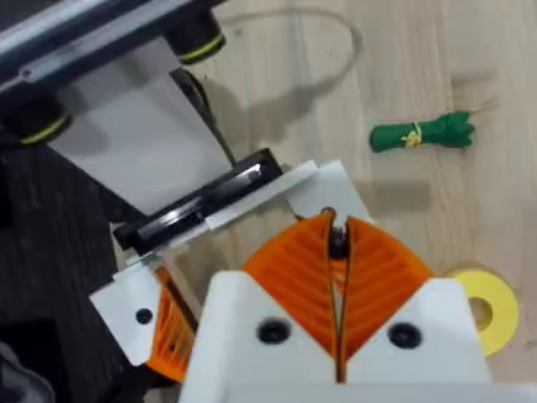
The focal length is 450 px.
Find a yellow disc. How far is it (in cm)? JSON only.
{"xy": [488, 290], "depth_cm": 45.1}
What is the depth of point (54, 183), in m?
1.25
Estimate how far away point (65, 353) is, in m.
1.29
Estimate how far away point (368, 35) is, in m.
0.45
